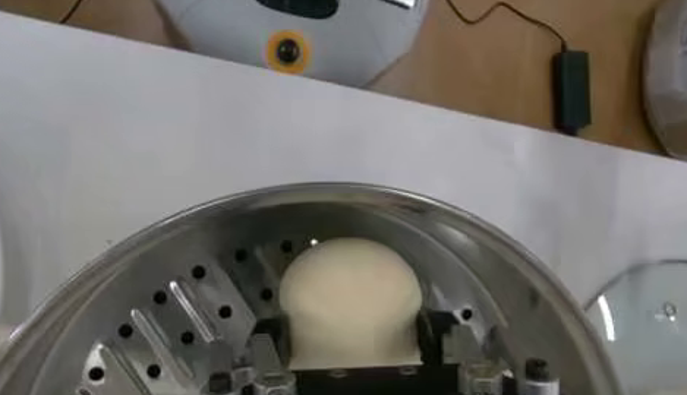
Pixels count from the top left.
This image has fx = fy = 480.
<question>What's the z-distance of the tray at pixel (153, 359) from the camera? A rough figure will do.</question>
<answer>24 centimeters</answer>
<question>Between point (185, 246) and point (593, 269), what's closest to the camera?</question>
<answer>point (185, 246)</answer>
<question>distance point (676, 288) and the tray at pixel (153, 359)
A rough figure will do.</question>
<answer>50 centimeters</answer>
